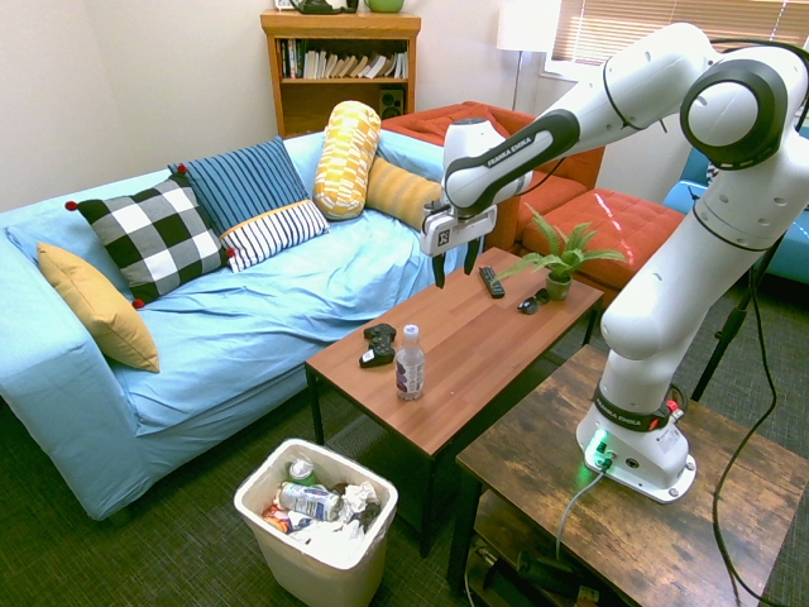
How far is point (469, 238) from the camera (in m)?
1.07
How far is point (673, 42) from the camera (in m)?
0.62
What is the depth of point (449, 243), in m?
1.03
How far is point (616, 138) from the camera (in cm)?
72.9
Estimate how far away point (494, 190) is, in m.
0.81
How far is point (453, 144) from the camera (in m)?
0.92
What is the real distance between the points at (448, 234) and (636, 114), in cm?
41.8
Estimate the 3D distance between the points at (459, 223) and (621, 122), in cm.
38.8
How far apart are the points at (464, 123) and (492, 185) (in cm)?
17.2
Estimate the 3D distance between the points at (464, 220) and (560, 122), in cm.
32.7
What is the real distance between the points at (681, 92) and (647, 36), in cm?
8.7
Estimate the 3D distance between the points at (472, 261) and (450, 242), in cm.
11.4
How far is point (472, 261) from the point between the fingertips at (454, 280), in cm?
5.8
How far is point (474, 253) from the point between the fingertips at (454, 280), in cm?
7.4
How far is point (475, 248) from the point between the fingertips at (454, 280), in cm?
8.5
